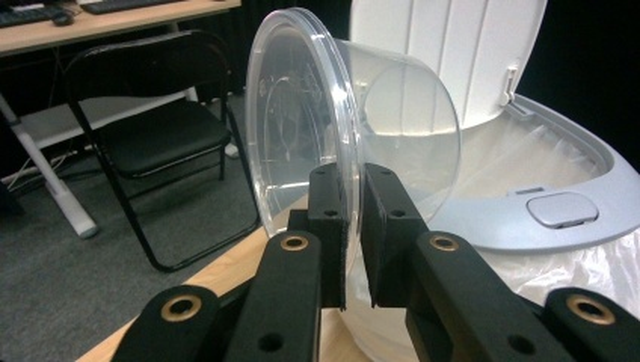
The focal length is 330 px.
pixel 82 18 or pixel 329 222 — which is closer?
pixel 329 222

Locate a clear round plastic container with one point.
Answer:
(355, 122)

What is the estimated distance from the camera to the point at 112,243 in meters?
1.29

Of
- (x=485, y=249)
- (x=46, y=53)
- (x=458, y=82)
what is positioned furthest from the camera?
(x=46, y=53)

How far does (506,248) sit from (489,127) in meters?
0.19

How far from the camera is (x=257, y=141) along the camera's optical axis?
0.20m

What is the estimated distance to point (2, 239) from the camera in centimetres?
131.9

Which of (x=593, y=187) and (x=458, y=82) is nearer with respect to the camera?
(x=593, y=187)

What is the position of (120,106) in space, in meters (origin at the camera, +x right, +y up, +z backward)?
(-0.944, 0.354, -1.536)

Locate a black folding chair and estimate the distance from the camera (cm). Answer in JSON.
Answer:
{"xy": [162, 127], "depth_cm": 113.2}

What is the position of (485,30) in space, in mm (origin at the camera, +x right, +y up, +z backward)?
(138, 125, -271)

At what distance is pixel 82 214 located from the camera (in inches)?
53.74

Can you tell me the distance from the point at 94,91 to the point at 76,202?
2.805ft

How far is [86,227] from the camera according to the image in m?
1.31

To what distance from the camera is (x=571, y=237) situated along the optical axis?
0.569ft

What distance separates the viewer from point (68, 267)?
3.960 feet

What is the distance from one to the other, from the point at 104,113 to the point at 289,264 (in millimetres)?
1775

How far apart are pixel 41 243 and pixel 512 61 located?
167.1cm

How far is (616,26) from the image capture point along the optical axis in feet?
3.01
